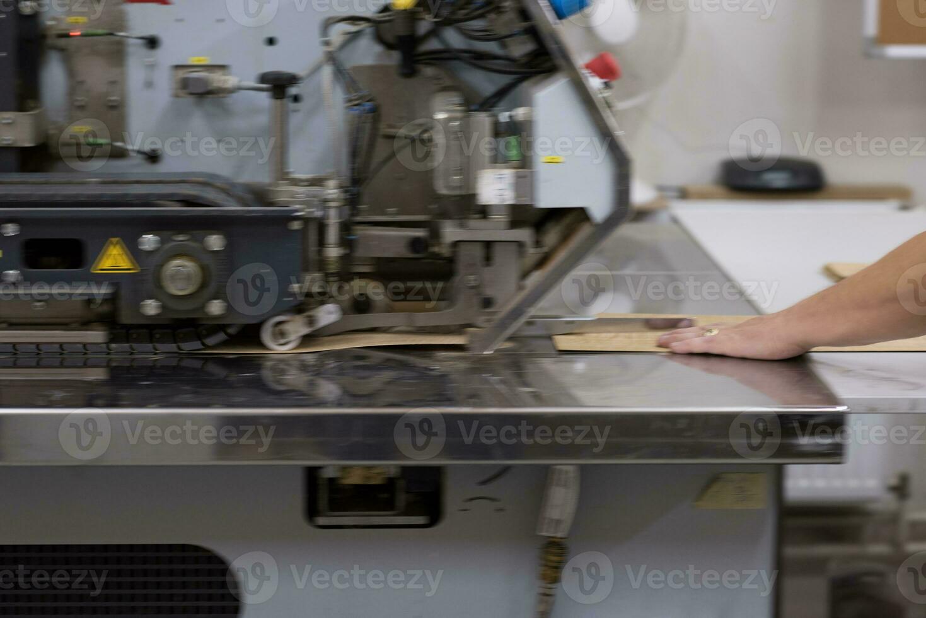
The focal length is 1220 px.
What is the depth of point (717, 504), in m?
1.303
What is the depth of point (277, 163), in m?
1.388
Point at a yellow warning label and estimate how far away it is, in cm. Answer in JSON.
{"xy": [735, 492], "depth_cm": 129.8}
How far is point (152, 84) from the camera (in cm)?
141.4
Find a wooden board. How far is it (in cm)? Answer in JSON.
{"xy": [814, 195], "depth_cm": 239.7}
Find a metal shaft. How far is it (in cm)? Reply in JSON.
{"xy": [280, 139], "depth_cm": 138.4}
